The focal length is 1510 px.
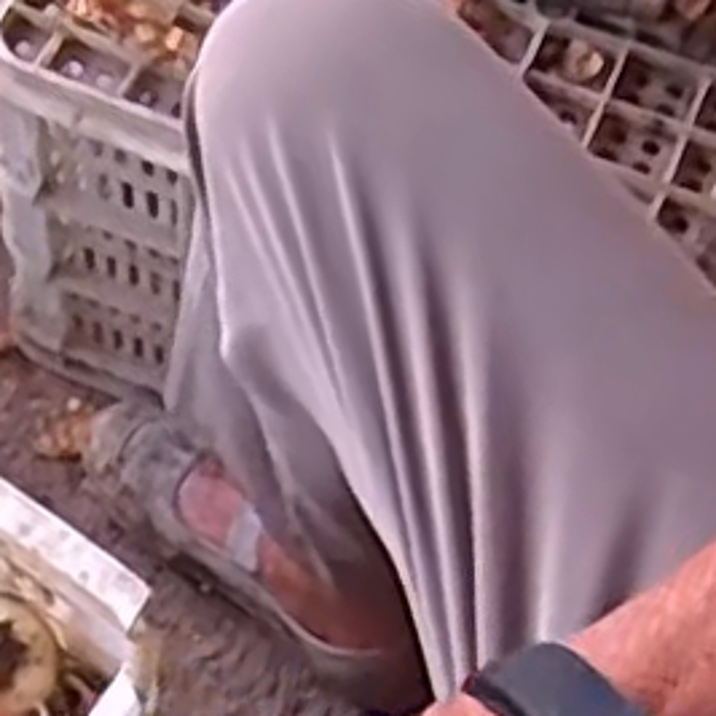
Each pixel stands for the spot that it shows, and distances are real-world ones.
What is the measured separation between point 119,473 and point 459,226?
44.8 cm

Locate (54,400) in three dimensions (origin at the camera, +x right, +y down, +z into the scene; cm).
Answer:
(-19.1, 2.7, 93.8)

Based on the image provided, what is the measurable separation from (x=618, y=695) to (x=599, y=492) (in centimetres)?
12.0

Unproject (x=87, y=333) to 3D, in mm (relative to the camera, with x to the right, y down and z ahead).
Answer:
(-164, -15, 904)

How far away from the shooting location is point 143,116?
28.03 inches

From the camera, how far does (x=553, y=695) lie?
354mm

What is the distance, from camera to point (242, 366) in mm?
549

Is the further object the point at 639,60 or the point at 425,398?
the point at 639,60

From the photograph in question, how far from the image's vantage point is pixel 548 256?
18.65 inches

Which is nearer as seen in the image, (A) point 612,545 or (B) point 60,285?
(A) point 612,545

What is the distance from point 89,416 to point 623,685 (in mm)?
614

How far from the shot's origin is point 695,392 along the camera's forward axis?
47.1 cm

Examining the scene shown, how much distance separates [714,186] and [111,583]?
34.7cm

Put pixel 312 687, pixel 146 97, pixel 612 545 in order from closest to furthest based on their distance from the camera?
pixel 612 545, pixel 146 97, pixel 312 687

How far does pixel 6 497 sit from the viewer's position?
0.596m

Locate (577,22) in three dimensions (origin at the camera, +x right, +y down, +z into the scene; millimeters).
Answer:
(110, -169, 770)

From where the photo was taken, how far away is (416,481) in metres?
0.482

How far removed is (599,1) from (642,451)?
1.196 feet

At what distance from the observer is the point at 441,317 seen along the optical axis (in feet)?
1.570

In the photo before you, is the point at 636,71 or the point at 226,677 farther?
the point at 226,677

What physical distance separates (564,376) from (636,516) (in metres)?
0.048

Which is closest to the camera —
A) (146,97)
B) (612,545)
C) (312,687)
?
(612,545)

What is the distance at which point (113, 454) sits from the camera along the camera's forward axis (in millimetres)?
881
